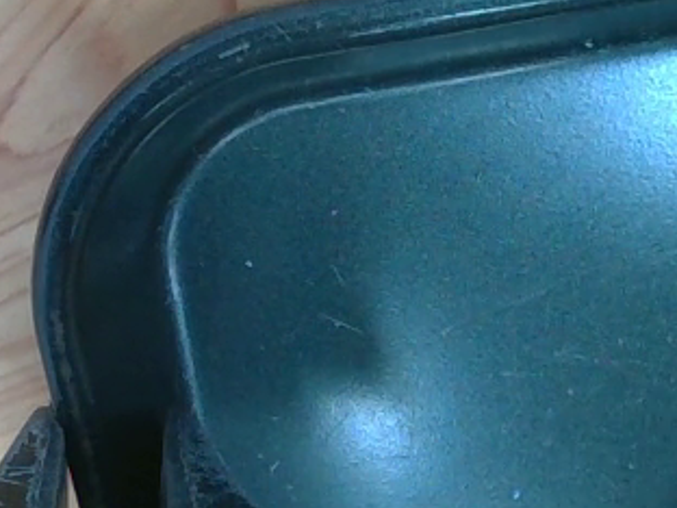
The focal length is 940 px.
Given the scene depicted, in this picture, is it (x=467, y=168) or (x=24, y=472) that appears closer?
(x=24, y=472)

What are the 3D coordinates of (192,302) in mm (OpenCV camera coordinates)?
(-23, 8, 147)

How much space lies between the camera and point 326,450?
159mm

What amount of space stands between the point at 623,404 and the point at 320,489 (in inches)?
1.96

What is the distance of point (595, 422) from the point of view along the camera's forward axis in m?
0.16

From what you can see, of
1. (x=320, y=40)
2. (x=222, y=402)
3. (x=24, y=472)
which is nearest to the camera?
(x=24, y=472)

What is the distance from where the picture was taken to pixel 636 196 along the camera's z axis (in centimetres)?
14.8

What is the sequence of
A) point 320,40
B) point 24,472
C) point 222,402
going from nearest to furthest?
point 24,472, point 320,40, point 222,402

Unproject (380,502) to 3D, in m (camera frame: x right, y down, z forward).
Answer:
(0.007, 0.042, 0.163)

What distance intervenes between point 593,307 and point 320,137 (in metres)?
0.05

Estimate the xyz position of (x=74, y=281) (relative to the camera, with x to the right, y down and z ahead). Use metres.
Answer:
(-0.041, 0.004, 0.141)

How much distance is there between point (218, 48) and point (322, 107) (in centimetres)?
1.8

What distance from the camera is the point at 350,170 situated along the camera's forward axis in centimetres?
14.3

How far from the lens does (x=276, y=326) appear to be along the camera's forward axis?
0.15 metres

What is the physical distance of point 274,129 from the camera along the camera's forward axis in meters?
0.14

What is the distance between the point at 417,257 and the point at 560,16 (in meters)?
0.04

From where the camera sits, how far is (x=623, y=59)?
0.14 metres

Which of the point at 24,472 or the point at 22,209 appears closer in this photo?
the point at 24,472

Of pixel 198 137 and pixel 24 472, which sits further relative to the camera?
pixel 198 137

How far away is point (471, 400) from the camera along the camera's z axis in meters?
0.16

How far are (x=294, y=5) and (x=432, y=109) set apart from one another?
0.082 ft

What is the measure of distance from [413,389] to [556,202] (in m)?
0.04

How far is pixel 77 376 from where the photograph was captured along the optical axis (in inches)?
5.72
